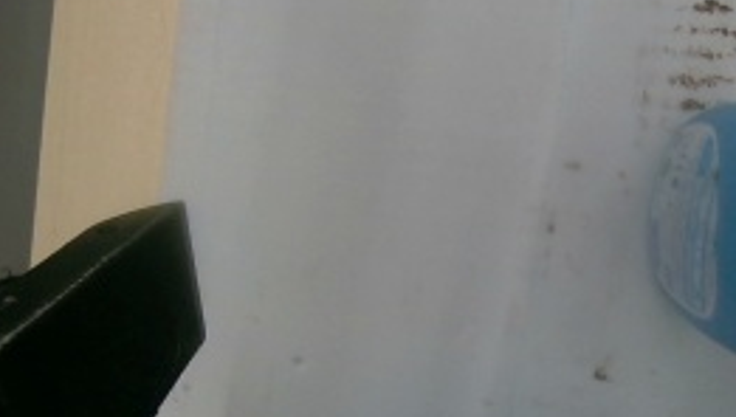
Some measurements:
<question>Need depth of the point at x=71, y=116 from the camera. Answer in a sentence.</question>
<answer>The depth is 376 mm.</answer>
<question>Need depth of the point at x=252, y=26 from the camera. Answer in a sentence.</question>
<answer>The depth is 323 mm.</answer>
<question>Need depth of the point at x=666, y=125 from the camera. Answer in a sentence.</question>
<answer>The depth is 270 mm.</answer>
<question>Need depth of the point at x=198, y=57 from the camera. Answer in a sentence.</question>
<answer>The depth is 332 mm.</answer>
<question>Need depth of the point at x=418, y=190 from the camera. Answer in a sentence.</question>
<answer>The depth is 305 mm.</answer>
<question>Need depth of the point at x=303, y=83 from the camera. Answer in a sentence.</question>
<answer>The depth is 318 mm.</answer>
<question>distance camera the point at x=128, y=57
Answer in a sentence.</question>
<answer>The camera is 362 mm from the point at x=128, y=57.</answer>
